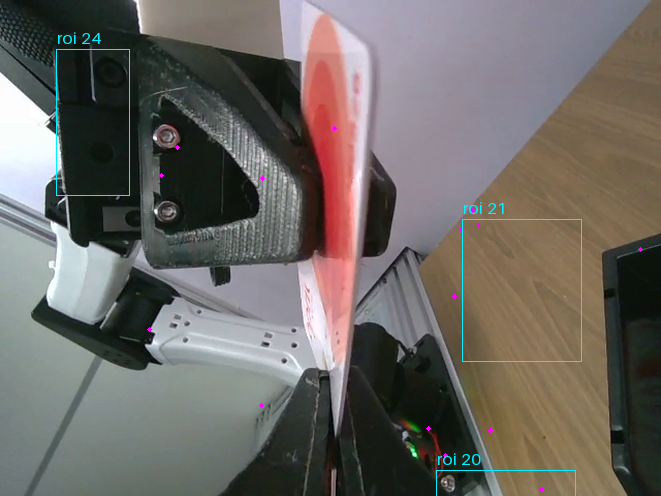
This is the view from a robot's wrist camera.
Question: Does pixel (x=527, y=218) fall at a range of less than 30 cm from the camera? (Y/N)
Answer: N

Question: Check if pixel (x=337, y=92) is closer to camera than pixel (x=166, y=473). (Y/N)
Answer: Y

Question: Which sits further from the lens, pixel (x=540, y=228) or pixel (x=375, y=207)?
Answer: pixel (x=540, y=228)

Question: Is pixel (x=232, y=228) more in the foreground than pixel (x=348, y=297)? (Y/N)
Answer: N

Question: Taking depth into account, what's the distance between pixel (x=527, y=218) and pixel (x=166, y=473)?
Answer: 107.4 cm

